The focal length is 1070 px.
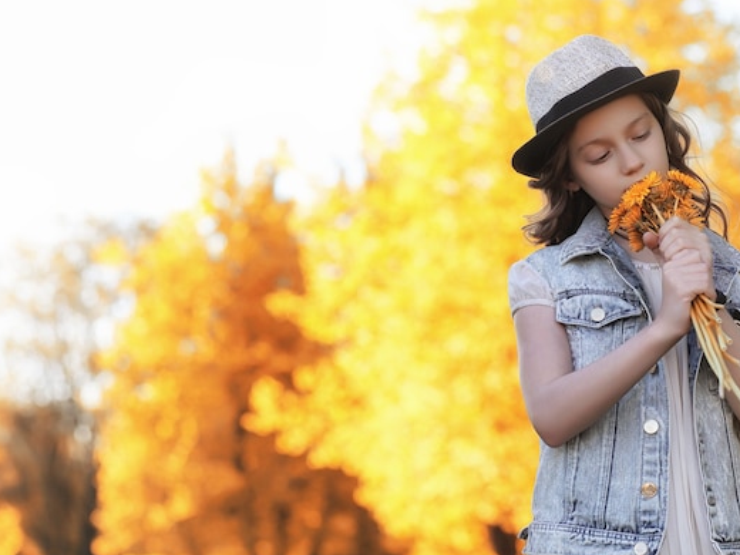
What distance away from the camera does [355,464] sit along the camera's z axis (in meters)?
10.4

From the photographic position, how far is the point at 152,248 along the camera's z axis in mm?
15490

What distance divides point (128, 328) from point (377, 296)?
23.7 feet

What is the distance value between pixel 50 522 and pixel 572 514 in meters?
27.8

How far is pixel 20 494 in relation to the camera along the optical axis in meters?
29.0

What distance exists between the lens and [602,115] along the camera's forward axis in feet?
7.01

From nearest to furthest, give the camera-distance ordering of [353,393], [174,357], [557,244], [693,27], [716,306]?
[716,306], [557,244], [693,27], [353,393], [174,357]

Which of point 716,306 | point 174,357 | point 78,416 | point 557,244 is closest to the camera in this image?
point 716,306

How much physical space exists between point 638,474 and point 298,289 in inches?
549

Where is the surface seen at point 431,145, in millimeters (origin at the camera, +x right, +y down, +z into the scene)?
(480, -1020, 8292)

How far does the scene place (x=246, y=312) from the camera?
50.8 feet

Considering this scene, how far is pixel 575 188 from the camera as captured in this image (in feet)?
7.57

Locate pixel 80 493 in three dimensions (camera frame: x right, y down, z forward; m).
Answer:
(-7.37, 5.49, 27.47)

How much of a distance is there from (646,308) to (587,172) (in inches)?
11.8

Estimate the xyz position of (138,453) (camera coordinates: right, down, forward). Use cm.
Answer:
(-332, 252, 1547)

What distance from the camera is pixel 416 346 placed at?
8426 millimetres

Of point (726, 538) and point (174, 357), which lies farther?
point (174, 357)

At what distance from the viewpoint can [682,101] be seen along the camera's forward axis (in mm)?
7962

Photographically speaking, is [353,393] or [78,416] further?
[78,416]

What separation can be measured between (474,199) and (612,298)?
5.90 m

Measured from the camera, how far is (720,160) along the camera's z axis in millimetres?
7899

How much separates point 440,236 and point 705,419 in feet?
20.2

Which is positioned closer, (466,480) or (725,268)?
(725,268)
